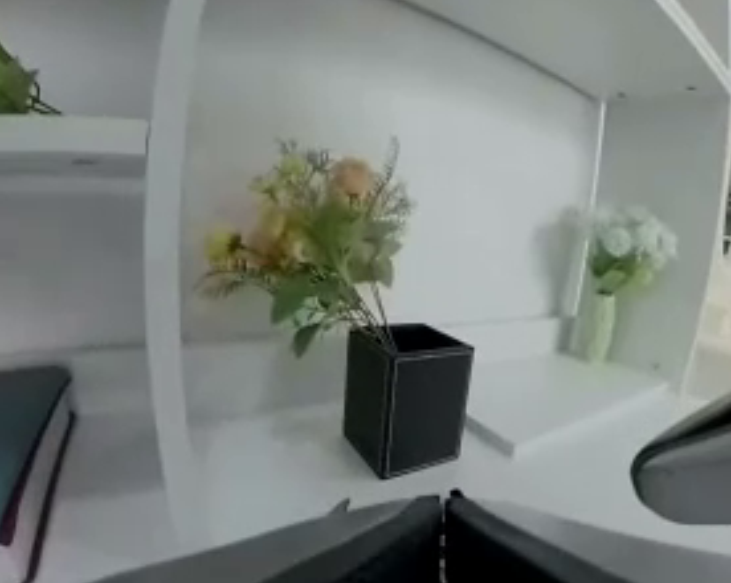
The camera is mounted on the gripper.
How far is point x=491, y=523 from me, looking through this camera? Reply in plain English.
Point x=491, y=523 is at a depth of 89 millimeters.
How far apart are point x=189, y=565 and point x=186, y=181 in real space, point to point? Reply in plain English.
The 3D distance between point x=189, y=565 and point x=186, y=181 comes to 395 millimeters.
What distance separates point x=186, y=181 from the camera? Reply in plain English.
The camera sees point x=186, y=181 at a depth of 394 millimeters.
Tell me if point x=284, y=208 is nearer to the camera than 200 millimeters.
no
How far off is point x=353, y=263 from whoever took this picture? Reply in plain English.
The range from the camera to point x=353, y=263 is 389 millimeters.
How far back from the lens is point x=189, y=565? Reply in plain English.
Measured from the camera, point x=189, y=565 is 64 millimeters away.
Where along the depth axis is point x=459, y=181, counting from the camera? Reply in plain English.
From where the picture was taken, point x=459, y=181 is about 545 millimeters away.
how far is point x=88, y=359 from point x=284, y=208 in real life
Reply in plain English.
The direct distance between point x=284, y=208 and point x=88, y=359 works out to 246 millimeters.
